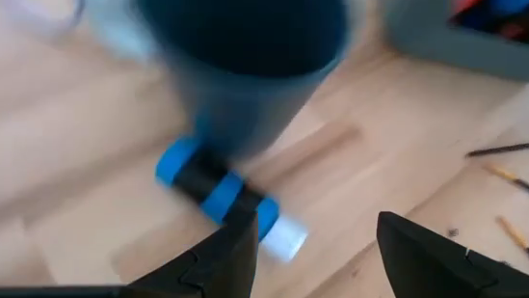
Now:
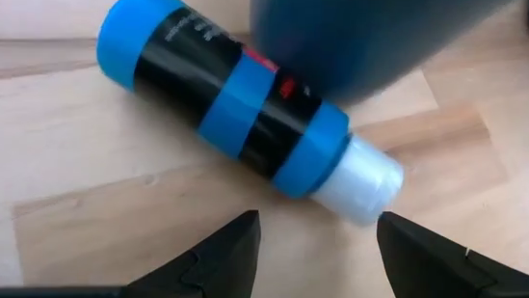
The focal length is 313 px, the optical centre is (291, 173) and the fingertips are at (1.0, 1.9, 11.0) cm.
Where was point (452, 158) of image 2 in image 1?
[338, 155]
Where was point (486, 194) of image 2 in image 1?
[363, 172]
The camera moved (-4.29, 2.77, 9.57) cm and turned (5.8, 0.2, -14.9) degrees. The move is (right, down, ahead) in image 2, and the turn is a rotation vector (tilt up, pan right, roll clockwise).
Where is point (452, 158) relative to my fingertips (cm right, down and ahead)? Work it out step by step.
Match in image 1: (338, 155)
Lens distortion: small
With the camera's turn undone = (338, 155) rotated by (-5.8, -0.2, 14.9) degrees = (336, 199)
Parallax in x = 336 - 452 = -116 px
Pixels from centre = 336 - 291 = 45 px
Depth = (focal length * move right - pixels from centre * move ahead) / parallax = (313 * (-4.29) - 45 * 9.57) / (-116) = (-1342.77 - 430.65) / (-116) = -1773.42 / (-116) = 15.3 cm
Right of the camera = (x - centre x) * depth / focal length = (452 - 291) * 15.3 / 313 = 7.9 cm
Down from the camera = (y - centre y) * depth / focal length = (158 - 173) * 15.3 / 313 = -0.7 cm
Offset = (right, down, depth) - fingertips = (7.9, -0.7, 15.3) - (1.0, 1.9, 11.0) = (6.9, -2.6, 4.3) cm
Is that point where the fingertips would close? no
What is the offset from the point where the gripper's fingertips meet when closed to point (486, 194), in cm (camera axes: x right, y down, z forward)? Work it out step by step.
Match in image 1: (363, 172)
Lens distortion: small
With the camera's turn undone = (363, 172) rotated by (-5.8, -0.2, 14.9) degrees = (356, 222)
Parallax in x = 356 - 486 = -130 px
Pixels from centre = 356 - 291 = 65 px
Depth = (focal length * move right - pixels from centre * move ahead) / parallax = (313 * (-4.29) - 65 * 9.57) / (-130) = (-1342.77 - 622.05) / (-130) = -1964.82 / (-130) = 15.1 cm
Right of the camera = (x - centre x) * depth / focal length = (486 - 291) * 15.1 / 313 = 9.4 cm
Down from the camera = (y - centre y) * depth / focal length = (194 - 173) * 15.1 / 313 = 1.0 cm
Offset = (right, down, depth) - fingertips = (9.4, 1.0, 15.1) - (1.0, 1.9, 11.0) = (8.4, -0.9, 4.1) cm
Is that point where the fingertips would close? no
